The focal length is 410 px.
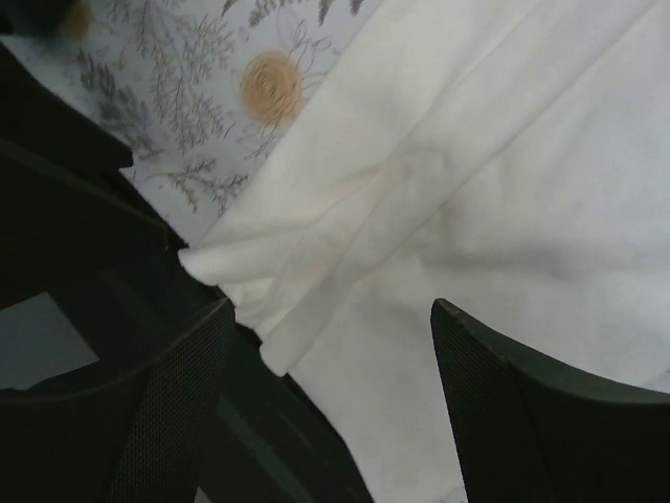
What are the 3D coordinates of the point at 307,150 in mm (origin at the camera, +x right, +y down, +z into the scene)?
(-16, -59, 229)

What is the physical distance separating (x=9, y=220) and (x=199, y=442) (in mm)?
101

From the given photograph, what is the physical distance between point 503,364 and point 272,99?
19.9 centimetres

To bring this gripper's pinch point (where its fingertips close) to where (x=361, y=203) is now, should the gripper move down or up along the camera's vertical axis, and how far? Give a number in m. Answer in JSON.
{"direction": "up", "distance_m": 0.047}

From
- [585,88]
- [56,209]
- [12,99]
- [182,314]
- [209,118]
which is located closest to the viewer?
[56,209]

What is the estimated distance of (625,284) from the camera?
17.4 centimetres

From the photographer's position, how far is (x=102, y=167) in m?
0.241

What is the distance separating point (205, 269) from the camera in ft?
0.705

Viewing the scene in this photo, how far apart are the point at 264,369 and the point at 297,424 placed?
0.132 ft

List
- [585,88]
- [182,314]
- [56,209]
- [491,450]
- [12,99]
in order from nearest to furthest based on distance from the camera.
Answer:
[491,450], [56,209], [585,88], [12,99], [182,314]

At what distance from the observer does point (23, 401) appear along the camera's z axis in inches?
2.09

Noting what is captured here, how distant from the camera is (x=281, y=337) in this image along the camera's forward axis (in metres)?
0.243

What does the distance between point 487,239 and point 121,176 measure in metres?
0.251

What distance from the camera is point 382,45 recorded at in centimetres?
20.5

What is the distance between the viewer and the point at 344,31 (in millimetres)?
212

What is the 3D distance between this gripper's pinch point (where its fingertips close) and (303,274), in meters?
0.092

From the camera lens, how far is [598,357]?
181mm

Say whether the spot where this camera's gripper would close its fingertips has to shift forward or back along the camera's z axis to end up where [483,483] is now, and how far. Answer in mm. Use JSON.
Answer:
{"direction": "back", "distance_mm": 52}

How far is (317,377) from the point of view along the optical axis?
24.3cm

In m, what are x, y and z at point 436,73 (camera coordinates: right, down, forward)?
(0.048, -0.087, 0.196)

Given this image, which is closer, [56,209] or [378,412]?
[56,209]

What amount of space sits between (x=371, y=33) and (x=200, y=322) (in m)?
0.169

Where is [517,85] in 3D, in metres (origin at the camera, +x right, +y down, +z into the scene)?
(0.081, -0.076, 0.182)

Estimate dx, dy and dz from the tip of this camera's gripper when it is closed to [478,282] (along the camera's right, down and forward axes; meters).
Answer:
(0.071, -0.006, 0.050)

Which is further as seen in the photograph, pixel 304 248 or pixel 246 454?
pixel 246 454

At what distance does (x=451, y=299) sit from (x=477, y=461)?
0.362ft

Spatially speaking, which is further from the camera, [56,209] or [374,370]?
[374,370]
